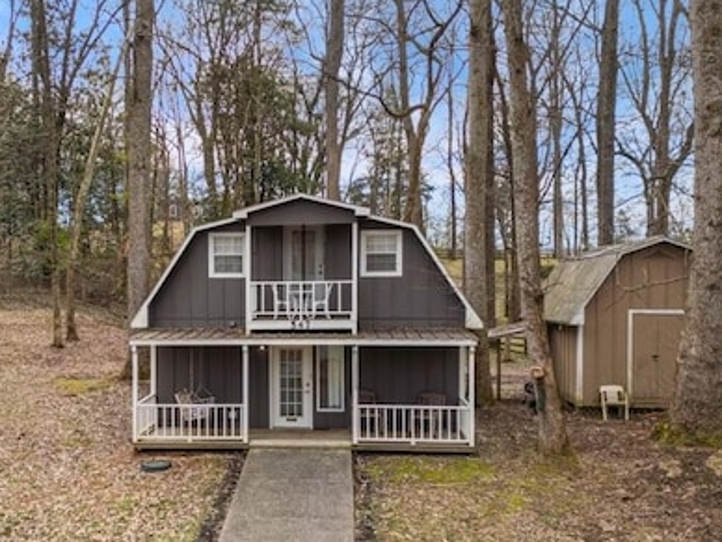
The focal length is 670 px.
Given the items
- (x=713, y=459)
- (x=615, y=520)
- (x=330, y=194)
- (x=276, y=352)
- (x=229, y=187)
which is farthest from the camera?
(x=229, y=187)

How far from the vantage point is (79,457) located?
355 inches

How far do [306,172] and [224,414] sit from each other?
575 inches

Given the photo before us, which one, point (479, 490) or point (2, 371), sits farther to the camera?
point (2, 371)

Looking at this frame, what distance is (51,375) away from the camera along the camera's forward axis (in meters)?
13.6

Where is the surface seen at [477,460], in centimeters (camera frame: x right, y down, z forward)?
(162, 270, 957)

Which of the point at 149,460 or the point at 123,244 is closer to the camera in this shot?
the point at 149,460

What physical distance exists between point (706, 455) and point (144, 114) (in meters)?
11.4

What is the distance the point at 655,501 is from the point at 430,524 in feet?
8.61

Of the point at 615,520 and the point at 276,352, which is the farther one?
the point at 276,352

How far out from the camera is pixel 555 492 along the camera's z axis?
328 inches

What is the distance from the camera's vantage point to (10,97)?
23.6m

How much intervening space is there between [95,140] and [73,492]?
35.1 feet

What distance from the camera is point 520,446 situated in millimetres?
10318

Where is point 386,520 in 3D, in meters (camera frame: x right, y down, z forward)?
(0.27, 2.80, 7.41)

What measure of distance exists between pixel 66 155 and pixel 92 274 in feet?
14.9

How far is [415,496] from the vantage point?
813 cm

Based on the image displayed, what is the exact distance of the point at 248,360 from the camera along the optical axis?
1044cm

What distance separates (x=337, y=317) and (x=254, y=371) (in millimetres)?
1687

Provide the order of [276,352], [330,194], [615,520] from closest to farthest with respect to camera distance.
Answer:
[615,520] → [276,352] → [330,194]

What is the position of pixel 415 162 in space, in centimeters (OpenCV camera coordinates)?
(120, -245, 1593)

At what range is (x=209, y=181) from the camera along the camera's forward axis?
75.9 feet

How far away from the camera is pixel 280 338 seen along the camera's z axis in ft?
32.2
